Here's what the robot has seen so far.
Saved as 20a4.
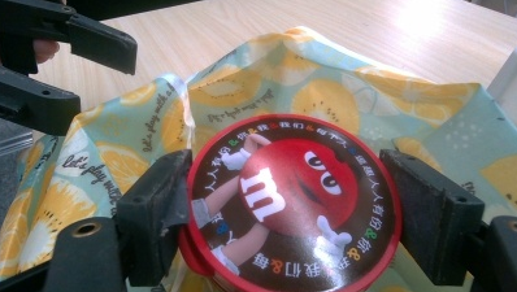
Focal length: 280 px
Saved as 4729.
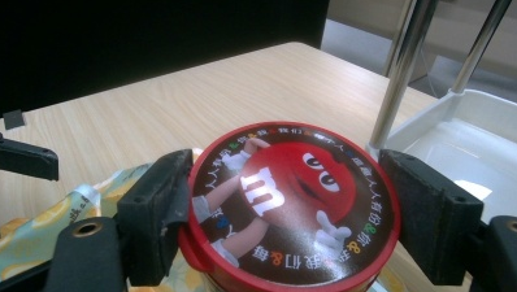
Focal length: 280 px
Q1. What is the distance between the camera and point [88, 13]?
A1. Approximately 715mm

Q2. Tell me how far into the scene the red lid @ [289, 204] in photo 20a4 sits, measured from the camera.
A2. Approximately 72mm

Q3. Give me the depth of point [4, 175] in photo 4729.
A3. Approximately 303mm

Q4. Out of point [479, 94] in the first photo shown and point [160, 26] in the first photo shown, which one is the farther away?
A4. Point [160, 26] in the first photo shown

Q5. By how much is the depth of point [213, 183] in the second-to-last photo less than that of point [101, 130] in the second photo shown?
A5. 291mm

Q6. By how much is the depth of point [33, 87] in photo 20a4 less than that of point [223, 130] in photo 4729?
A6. 252mm

